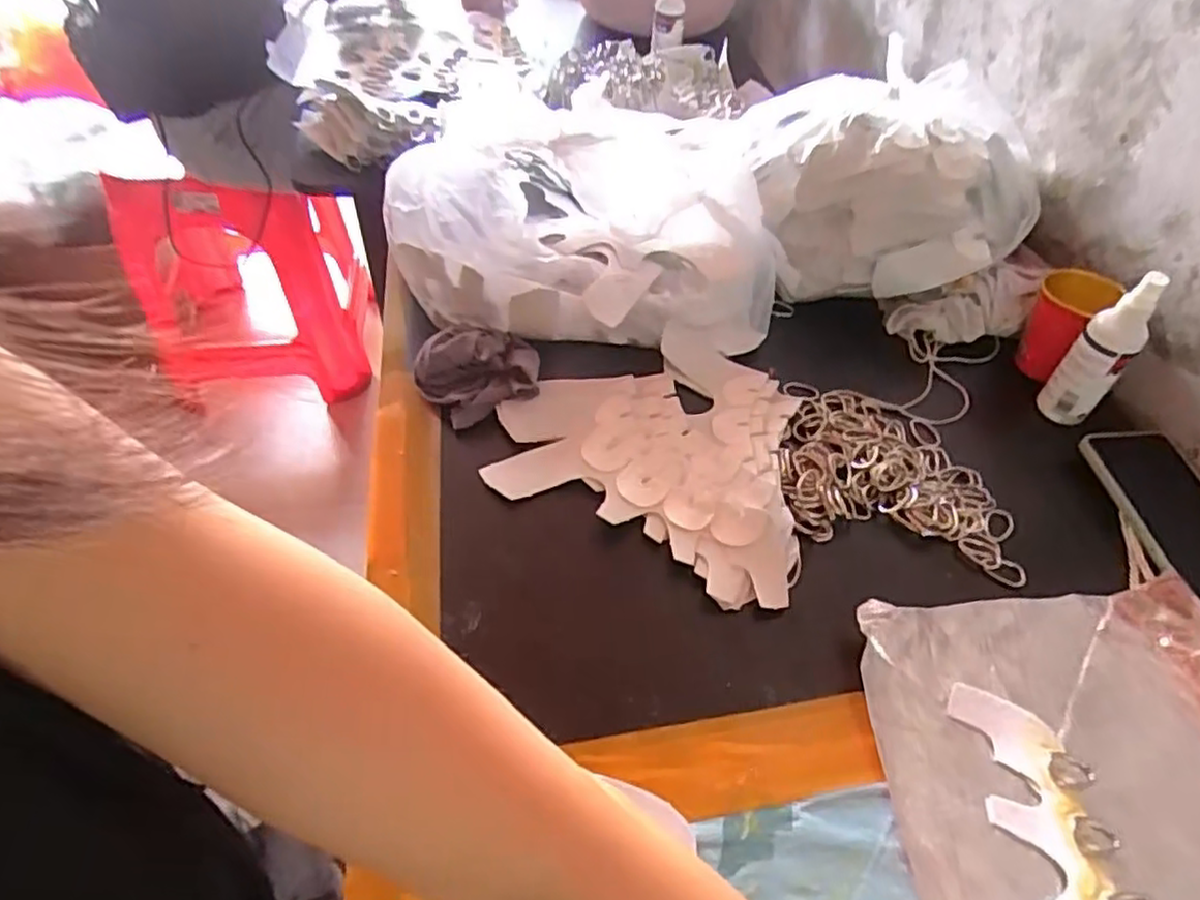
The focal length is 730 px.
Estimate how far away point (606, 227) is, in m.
0.561
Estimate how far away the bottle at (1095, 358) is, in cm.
55.1
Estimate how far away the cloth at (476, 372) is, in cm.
56.0
